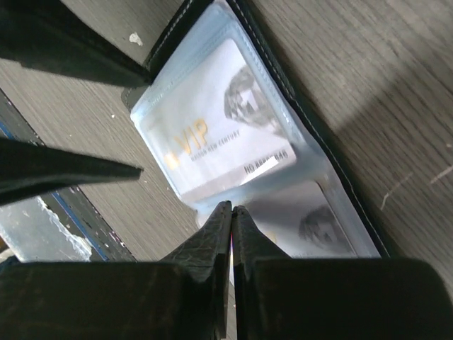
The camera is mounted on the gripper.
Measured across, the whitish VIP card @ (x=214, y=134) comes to 2.1 inches.
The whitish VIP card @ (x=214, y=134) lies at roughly 5.5 inches from the camera.
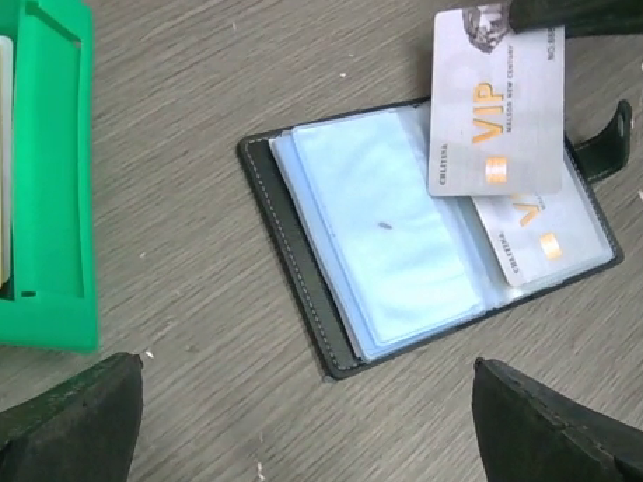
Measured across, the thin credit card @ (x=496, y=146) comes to 2.1 inches.
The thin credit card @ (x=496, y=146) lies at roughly 10.0 inches from the camera.
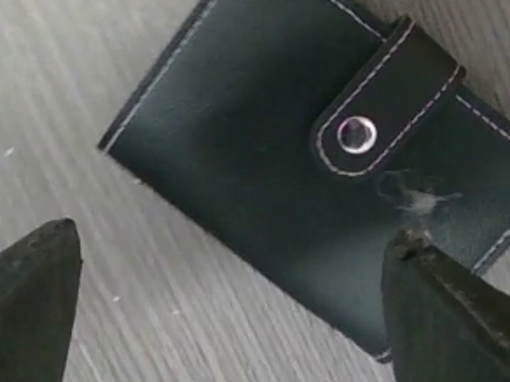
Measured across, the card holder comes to 4.1 inches.
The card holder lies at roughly 7.8 inches from the camera.
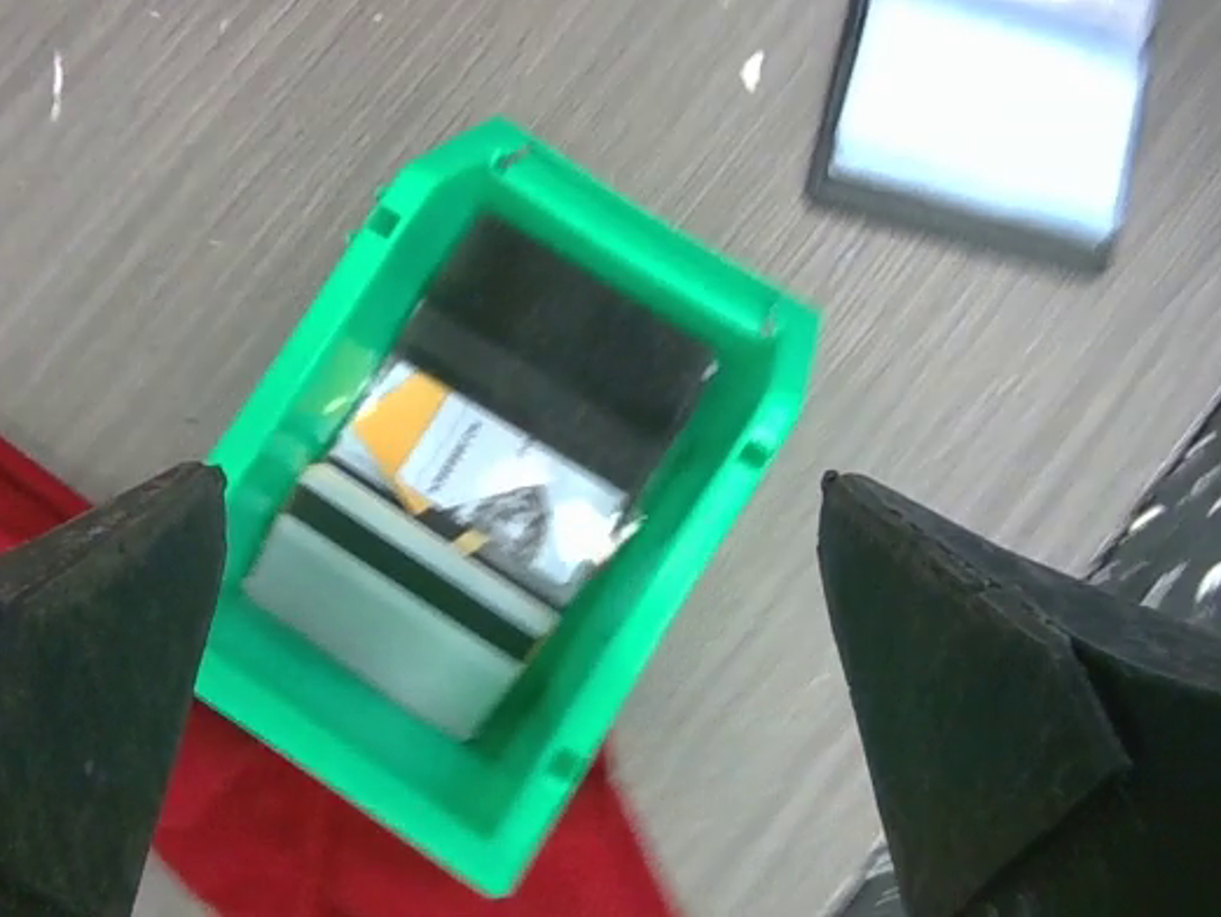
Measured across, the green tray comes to 4.6 inches.
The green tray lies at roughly 10.4 inches from the camera.
